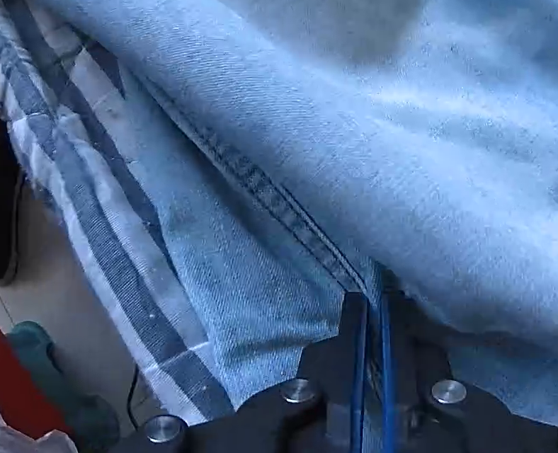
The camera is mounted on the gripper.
Question: What distance separates the surface at 209,399 from the camera? Round it.
Answer: ~4 inches

Question: What distance separates the surface at 67,118 from the camera? Round it.
Answer: ~5 inches

Question: What distance separates the surface at 19,101 from the camera? Round it.
Answer: ~5 inches

